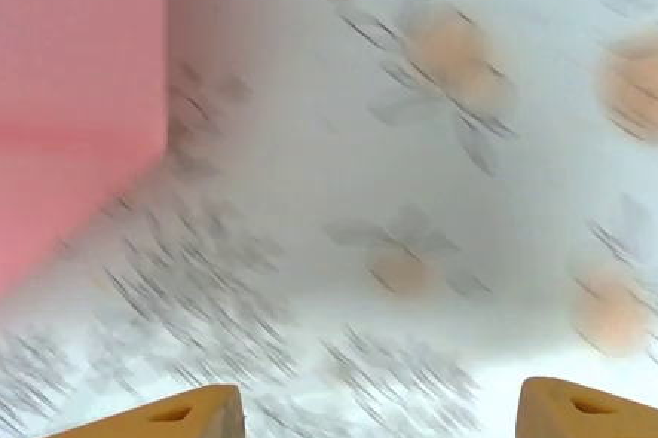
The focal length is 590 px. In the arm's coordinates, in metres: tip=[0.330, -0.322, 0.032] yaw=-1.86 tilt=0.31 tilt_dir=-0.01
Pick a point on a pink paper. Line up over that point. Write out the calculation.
Pink paper: at (18, 58)
Where the gripper would land: (390, 348)
Error right in the picture: about -0.071 m
Error up in the picture: about 0.058 m
Picture right, in the arm's axes = (cos(yaw), sin(yaw)) = (cos(-1.86), sin(-1.86)) = (-0.285, -0.958)
Picture up, in the arm's axes = (-sin(yaw), cos(yaw)) = (0.958, -0.285)
Move = error right * picture right + error up * picture up = -0.071 * (-0.285, -0.958) + 0.058 * (0.958, -0.285) = (0.076, 0.051) m
Goal = tip + move = (0.330, -0.322) + (0.076, 0.051) = (0.406, -0.271) m
Length of the move = sqrt(0.076^2 + 0.051^2) = 0.092 m
Already lined up (within 0.02 m)? 0.092 >= 0.02, so no
